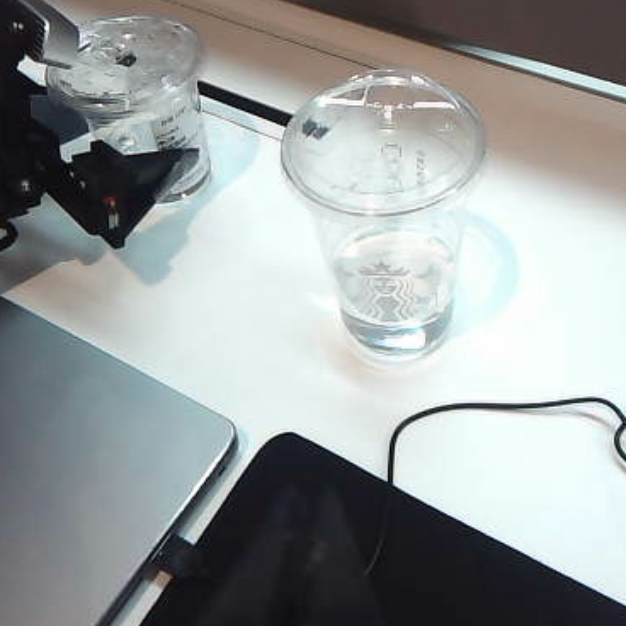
Query: what depth is the taller cup at <383, 152> at
[centimetres]
Result: 35.0 cm.
Query: If we only count the gripper's forward direction, how far is the silver laptop from the fingertips? [centimetres]
Result: 20.2 cm.
Query: My fingers vs the taller cup at <383, 152>: how far apart, left to right? [centimetres]
Result: 0.3 cm to the right.
